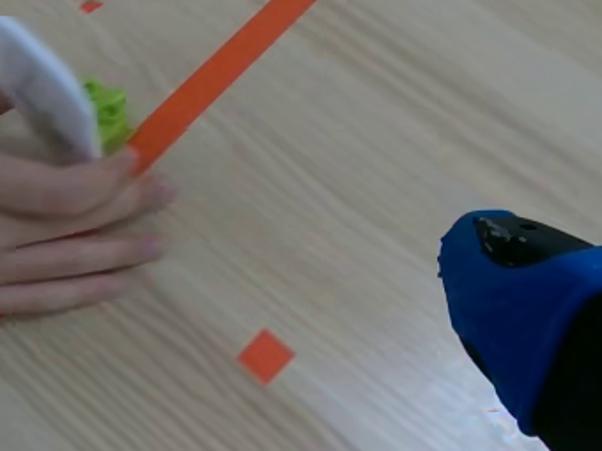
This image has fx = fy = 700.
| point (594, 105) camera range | 0.399m |
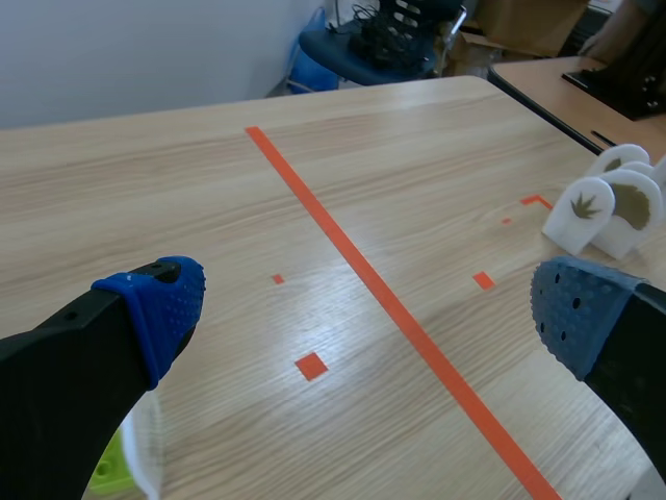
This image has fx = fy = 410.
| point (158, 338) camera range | 0.095m |
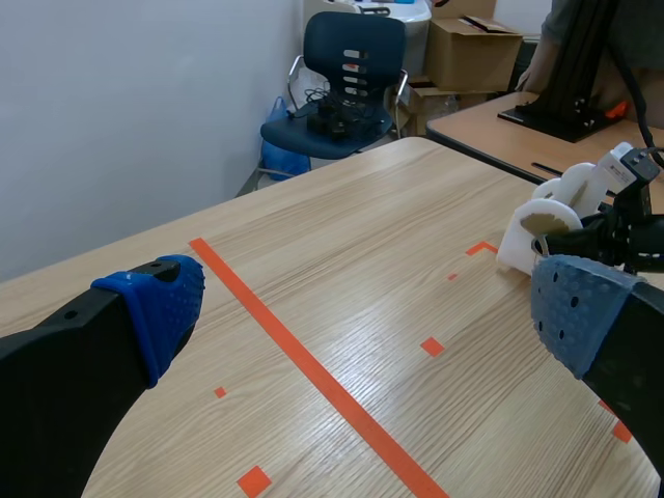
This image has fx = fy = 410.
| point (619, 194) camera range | 0.371m |
